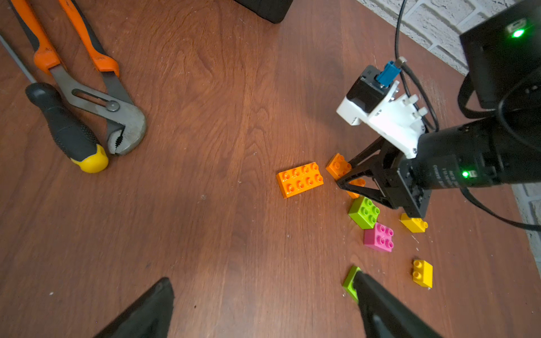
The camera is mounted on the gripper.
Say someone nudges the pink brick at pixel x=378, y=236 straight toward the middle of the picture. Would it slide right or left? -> left
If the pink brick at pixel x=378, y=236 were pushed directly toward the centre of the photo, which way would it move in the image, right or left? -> left
